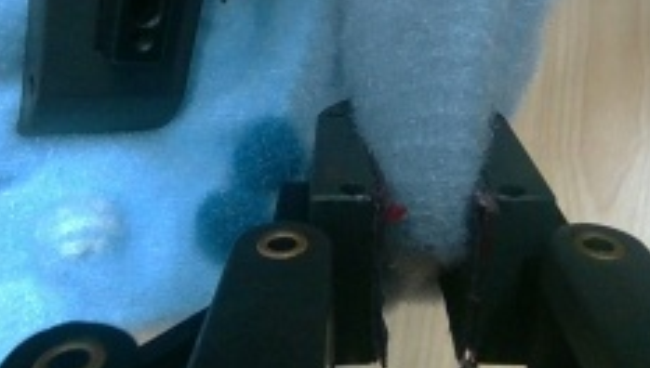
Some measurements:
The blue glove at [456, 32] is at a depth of 84 mm.
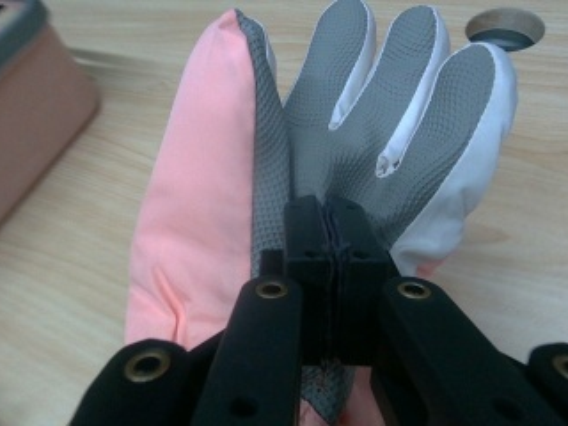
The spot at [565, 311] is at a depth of 171 mm.
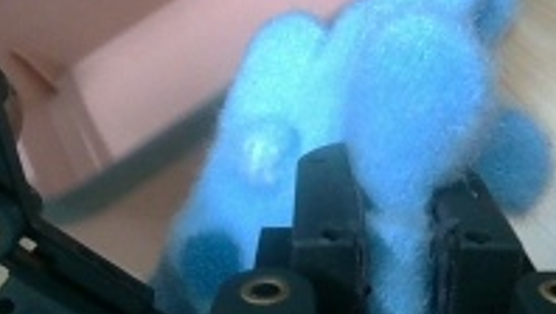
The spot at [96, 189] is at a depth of 227 mm.
